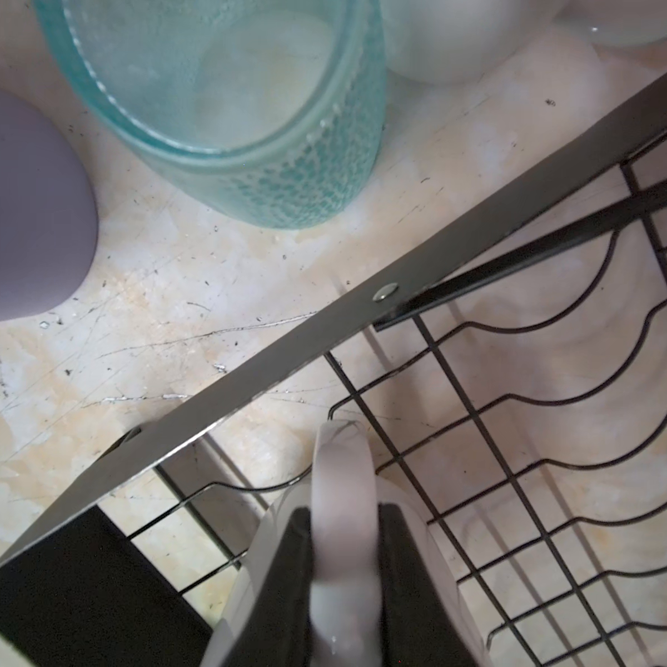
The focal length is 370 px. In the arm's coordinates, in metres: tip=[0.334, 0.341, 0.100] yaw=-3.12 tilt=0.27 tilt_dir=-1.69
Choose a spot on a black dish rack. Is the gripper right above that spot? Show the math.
Black dish rack: at (73, 596)
Going straight down, the gripper lands at: (344, 541)
Error right in the image ≈ -0.101 m
Error up in the image ≈ -0.053 m
Image right, in the arm's axes = (cos(yaw), sin(yaw)) = (cos(-3.12), sin(-3.12)) = (-1.000, -0.022)
Image up, in the arm's axes = (-sin(yaw), cos(yaw)) = (0.022, -1.000)
Move = error right × image right + error up × image up = -0.101 × (-1.000, -0.022) + (-0.053) × (0.022, -1.000) = (0.100, 0.055) m
New position = tip + move = (0.334, 0.341) + (0.100, 0.055) = (0.434, 0.396) m
Length of the move = √(0.100² + 0.055²) = 0.114 m
Lined up (within 0.02 m)? 0.114 ≥ 0.02, so no
